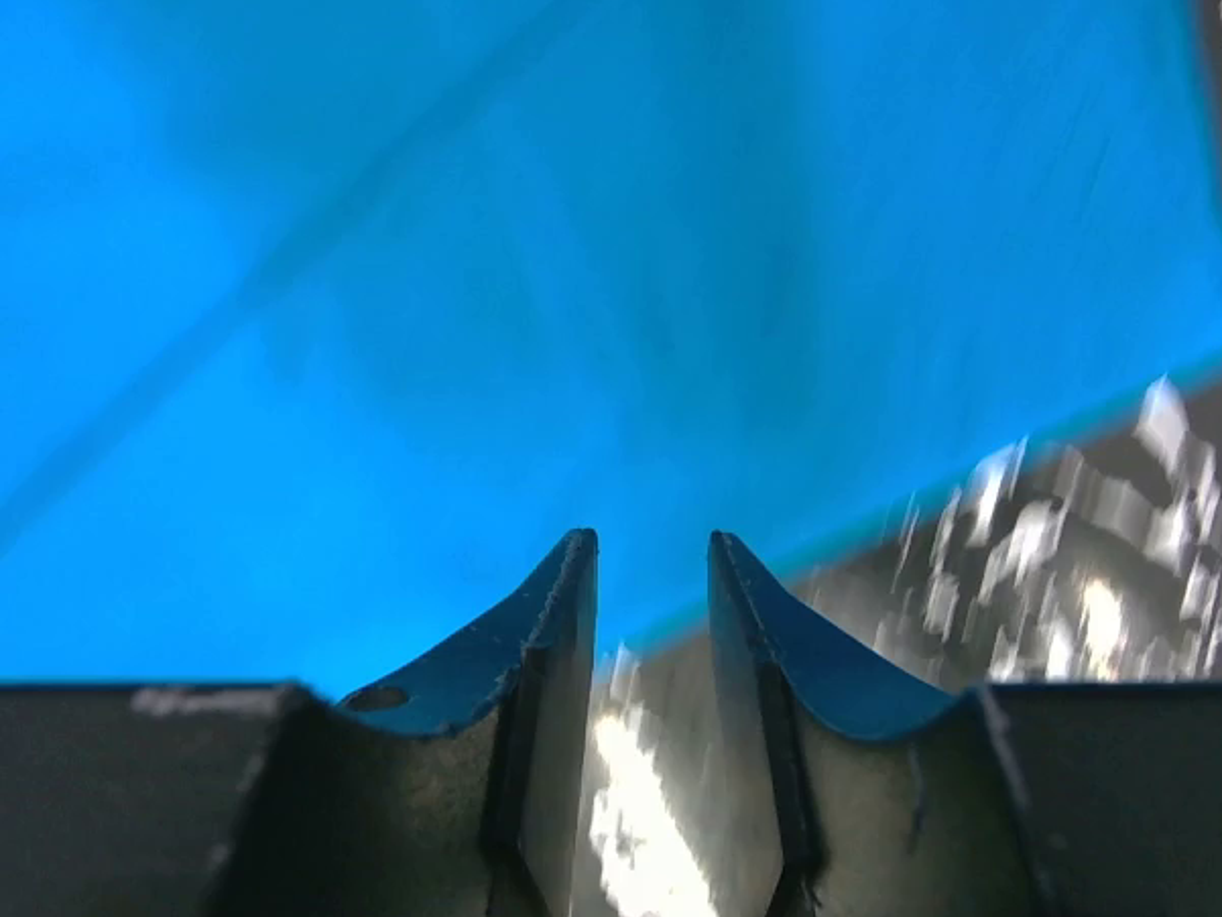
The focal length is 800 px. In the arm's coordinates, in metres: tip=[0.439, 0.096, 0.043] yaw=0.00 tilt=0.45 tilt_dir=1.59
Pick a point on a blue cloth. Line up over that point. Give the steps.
Blue cloth: at (661, 247)
Going straight down, the gripper lands at: (651, 481)
Offset right in the picture ≈ 0.003 m
Offset up in the picture ≈ 0.052 m
Picture right, in the arm's axes = (cos(yaw), sin(yaw)) = (cos(0.00), sin(0.00)) = (1.000, 0.000)
Picture up, in the arm's axes = (-sin(yaw), cos(yaw)) = (0.000, 1.000)
Move = offset right * picture right + offset up * picture up = 0.003 * (1.000, 0.000) + 0.052 * (0.000, 1.000) = (0.003, 0.052) m
New position = tip + move = (0.439, 0.096) + (0.003, 0.052) = (0.442, 0.148) m
Distance to move = sqrt(0.003^2 + 0.052^2) = 0.052 m
Lined up to begin with (within 0.02 m)? 0.052 >= 0.02, so no
